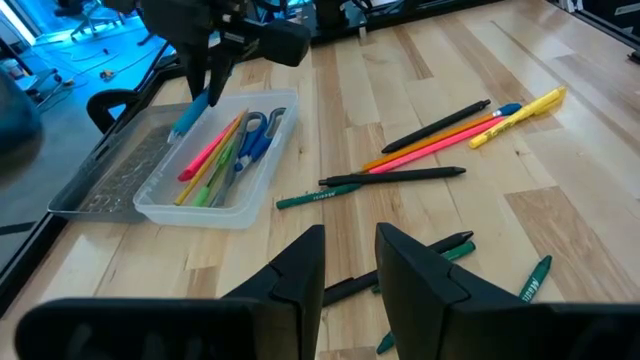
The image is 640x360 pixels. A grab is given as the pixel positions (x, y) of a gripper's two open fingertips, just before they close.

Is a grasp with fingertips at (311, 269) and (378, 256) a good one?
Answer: No

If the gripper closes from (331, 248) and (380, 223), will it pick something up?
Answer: No

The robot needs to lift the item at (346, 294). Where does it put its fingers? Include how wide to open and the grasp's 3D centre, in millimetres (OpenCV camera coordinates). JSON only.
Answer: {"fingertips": [[315, 299], [387, 281]], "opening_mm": 57, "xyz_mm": [23, 84, 252]}

